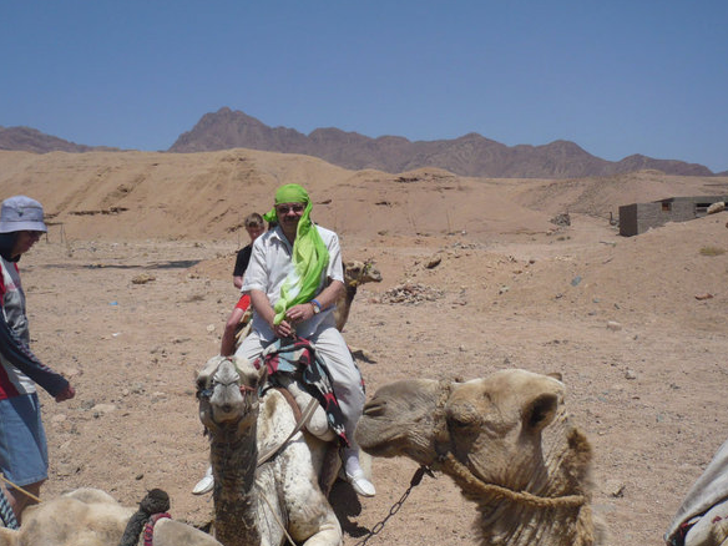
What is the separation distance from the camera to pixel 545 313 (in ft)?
37.0

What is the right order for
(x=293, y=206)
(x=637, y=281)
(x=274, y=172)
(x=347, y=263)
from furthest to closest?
1. (x=274, y=172)
2. (x=637, y=281)
3. (x=347, y=263)
4. (x=293, y=206)

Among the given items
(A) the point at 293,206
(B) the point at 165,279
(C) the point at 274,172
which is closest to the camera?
(A) the point at 293,206

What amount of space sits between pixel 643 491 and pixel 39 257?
24768 mm

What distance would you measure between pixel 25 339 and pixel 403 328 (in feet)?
25.0

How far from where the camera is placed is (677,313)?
10289 mm

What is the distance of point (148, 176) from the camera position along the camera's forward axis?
45799mm

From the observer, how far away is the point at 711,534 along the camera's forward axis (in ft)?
6.11

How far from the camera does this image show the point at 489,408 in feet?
6.79

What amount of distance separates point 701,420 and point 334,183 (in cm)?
3774

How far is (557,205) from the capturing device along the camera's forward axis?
5585 cm

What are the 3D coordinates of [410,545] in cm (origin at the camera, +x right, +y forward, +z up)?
(32, 409, -184)

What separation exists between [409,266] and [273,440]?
13046 mm

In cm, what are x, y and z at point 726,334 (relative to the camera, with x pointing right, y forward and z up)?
(569, 944, -97)

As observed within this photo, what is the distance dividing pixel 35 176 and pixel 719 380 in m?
52.2

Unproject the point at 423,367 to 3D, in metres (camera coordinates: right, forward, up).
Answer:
(0.78, 7.94, -1.24)

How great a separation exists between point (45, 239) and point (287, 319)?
34.7m

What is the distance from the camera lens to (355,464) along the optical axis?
4.30 metres

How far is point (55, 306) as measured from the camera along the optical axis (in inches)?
484

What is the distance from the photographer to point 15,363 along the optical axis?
3.15 metres

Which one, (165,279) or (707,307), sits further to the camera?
(165,279)

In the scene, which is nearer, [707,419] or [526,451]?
[526,451]

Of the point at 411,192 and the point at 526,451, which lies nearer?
the point at 526,451
